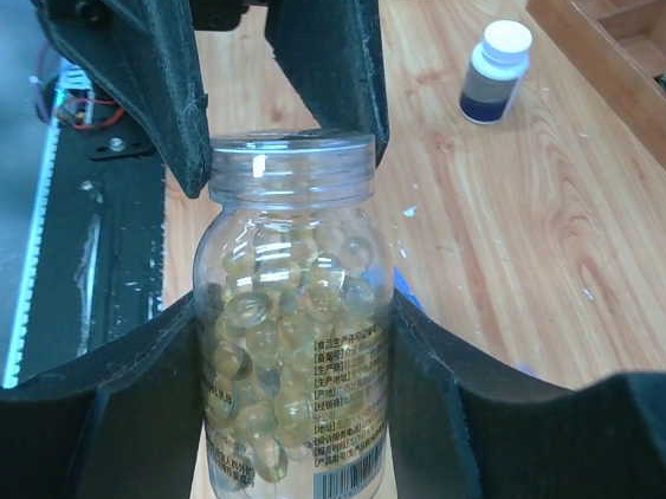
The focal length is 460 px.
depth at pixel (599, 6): 0.516 metres
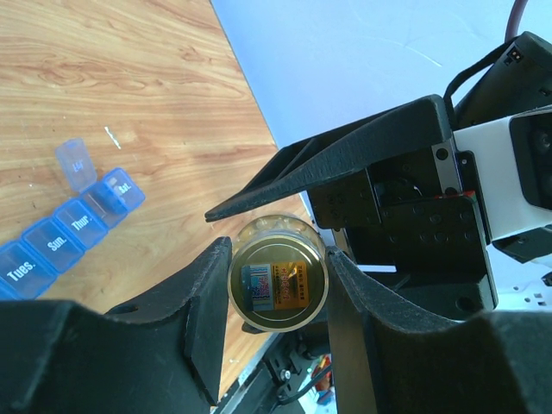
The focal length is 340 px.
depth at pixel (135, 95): 0.401 metres
